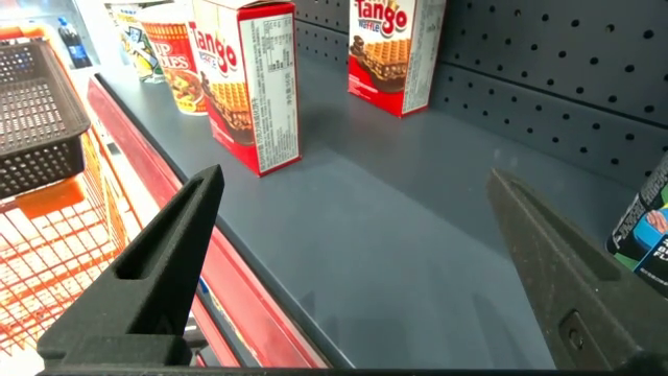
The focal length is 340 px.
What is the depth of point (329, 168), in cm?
29.6
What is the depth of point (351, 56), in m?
0.39
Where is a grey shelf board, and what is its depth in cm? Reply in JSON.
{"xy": [362, 231], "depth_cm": 24.1}
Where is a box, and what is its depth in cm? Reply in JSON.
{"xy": [395, 25], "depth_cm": 32.4}
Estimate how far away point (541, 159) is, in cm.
31.1
